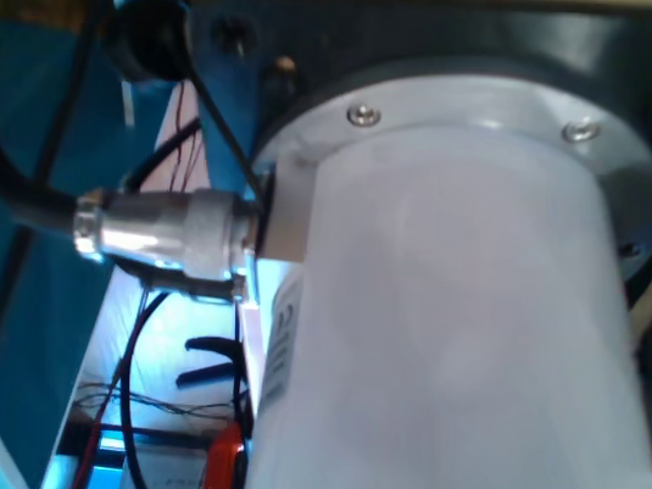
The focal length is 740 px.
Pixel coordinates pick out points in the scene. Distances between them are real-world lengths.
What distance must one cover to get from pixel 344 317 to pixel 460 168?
45 mm

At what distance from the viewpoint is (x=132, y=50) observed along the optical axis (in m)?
0.19

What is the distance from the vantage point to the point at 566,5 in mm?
175

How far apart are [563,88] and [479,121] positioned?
0.066 feet

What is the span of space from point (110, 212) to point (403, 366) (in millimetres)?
94

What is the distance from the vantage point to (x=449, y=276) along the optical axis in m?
0.15

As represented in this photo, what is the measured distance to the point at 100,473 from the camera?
235.4 cm

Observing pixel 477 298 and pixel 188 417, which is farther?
pixel 188 417

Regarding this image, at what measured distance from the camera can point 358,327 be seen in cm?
15.4

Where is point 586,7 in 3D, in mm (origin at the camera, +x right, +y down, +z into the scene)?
(60, -54, 174)

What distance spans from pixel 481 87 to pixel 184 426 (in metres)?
2.35

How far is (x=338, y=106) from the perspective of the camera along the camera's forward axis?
18.7 centimetres

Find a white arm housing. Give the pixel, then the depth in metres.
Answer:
[451, 346], 0.146 metres

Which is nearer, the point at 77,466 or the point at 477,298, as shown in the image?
the point at 477,298

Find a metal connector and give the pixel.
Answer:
(165,232)

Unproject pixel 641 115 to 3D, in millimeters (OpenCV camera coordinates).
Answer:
(79, -32, 189)

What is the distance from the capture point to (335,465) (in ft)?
0.46

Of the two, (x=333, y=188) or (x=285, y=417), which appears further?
(x=333, y=188)

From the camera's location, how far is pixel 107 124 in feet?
4.15
